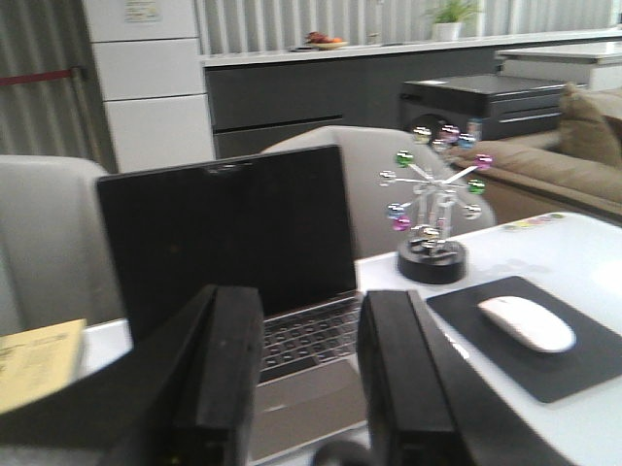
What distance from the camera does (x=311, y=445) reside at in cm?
42.9

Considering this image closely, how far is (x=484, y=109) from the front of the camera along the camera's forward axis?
1.814 m

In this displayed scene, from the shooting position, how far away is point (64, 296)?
86.2 cm

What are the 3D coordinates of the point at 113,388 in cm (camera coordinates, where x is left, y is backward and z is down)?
(2.9, -7.0, 2.6)

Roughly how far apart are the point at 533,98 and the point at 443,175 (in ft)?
3.998

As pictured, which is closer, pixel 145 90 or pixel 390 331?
pixel 390 331

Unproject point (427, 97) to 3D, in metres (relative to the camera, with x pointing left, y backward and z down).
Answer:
(-0.513, -2.129, -0.508)

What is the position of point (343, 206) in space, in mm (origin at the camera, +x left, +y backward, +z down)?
(-42, -632, -7)

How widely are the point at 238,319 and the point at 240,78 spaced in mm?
3198

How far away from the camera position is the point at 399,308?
10.3 cm

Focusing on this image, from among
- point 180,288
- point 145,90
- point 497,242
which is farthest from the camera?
point 145,90

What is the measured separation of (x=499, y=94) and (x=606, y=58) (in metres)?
0.572

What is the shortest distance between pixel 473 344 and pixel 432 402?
0.524m

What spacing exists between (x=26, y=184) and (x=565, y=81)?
2108 mm

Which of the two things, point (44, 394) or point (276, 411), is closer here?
point (44, 394)

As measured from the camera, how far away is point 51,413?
0.064 meters

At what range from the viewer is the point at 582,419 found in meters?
0.449

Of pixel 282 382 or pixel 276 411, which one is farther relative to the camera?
pixel 282 382

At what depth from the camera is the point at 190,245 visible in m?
0.564

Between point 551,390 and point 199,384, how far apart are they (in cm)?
50.0

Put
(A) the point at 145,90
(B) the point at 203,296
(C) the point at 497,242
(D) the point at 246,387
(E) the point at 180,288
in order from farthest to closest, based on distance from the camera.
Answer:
(A) the point at 145,90
(C) the point at 497,242
(E) the point at 180,288
(B) the point at 203,296
(D) the point at 246,387

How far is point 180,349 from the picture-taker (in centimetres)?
8.2

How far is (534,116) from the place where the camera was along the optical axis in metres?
1.901
